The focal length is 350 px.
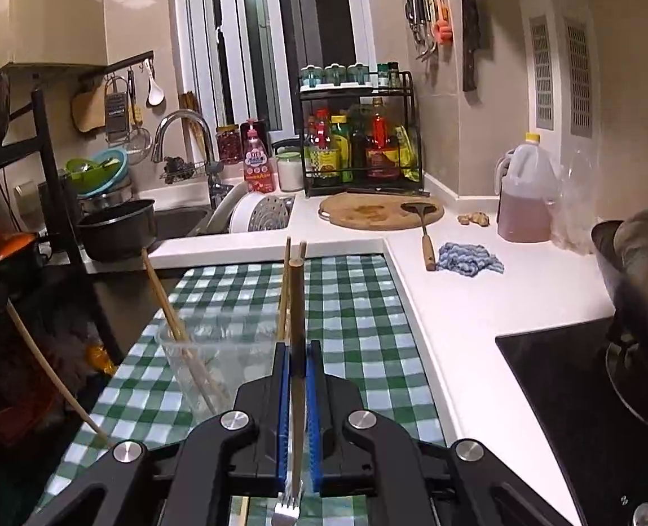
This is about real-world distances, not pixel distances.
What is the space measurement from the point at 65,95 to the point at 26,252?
0.888 meters

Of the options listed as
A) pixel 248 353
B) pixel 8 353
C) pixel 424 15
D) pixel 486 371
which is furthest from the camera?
pixel 424 15

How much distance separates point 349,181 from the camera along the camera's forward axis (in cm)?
117.3

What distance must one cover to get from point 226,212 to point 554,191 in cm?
89.1

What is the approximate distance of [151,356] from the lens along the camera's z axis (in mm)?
522

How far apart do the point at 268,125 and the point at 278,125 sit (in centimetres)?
4.2

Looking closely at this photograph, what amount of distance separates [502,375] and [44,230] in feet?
4.696

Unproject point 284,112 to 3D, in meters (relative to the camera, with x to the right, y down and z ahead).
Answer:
(-0.149, -0.601, 1.282)

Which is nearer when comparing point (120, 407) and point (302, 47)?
point (120, 407)

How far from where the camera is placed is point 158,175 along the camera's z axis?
4.173ft

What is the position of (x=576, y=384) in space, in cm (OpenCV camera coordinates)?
(31.4, 14.6, 32.3)

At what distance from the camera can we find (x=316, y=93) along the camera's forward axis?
1.061 meters

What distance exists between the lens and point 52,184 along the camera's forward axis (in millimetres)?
666

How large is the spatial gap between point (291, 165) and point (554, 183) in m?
0.865

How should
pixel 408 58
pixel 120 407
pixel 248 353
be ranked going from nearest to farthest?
pixel 248 353 < pixel 120 407 < pixel 408 58

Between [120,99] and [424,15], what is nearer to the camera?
[424,15]

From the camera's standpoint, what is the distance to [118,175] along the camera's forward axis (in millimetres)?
1088

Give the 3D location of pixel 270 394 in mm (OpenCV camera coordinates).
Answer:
(-14, 37, 91)

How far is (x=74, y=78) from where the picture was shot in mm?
1052

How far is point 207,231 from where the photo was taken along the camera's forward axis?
39.70 inches

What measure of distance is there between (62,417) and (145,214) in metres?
0.628

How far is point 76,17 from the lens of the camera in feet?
2.568

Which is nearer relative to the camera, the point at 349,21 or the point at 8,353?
the point at 8,353
